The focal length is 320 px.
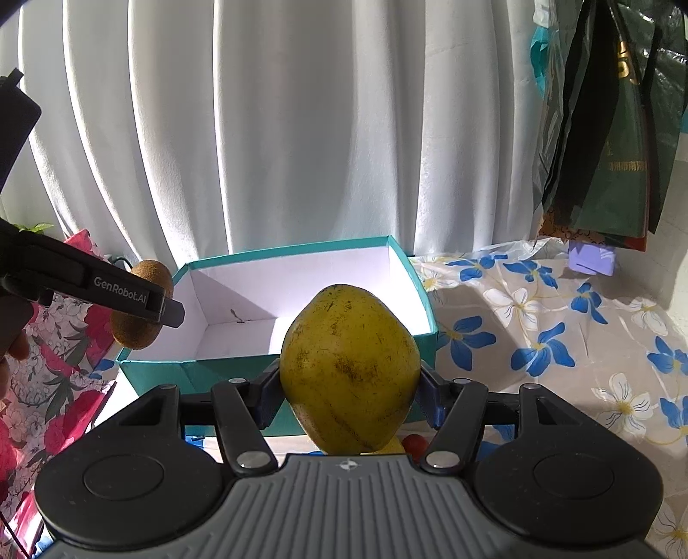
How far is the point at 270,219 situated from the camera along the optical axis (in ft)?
1.771

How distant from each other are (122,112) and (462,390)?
0.658 meters

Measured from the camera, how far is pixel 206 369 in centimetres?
23.3

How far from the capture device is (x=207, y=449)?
0.880 ft

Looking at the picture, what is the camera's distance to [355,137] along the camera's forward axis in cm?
48.7

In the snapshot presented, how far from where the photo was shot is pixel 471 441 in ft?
0.202

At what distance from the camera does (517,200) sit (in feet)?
1.723

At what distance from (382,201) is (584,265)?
13.79 inches

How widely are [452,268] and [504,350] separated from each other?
0.683 ft

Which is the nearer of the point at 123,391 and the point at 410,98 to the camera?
the point at 123,391

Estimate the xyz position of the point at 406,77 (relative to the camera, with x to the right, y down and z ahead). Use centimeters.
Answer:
(9.5, -34.2, 43.1)

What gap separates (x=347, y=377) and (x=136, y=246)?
24.45 inches

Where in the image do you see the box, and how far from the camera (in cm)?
(301,254), 41.2 cm

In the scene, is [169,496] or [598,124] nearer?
[169,496]

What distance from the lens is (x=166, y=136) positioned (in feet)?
1.414

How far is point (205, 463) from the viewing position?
0.052 metres

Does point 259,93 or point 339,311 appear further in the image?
point 259,93

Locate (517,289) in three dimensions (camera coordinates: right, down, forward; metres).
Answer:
(0.270, 0.000, 0.461)
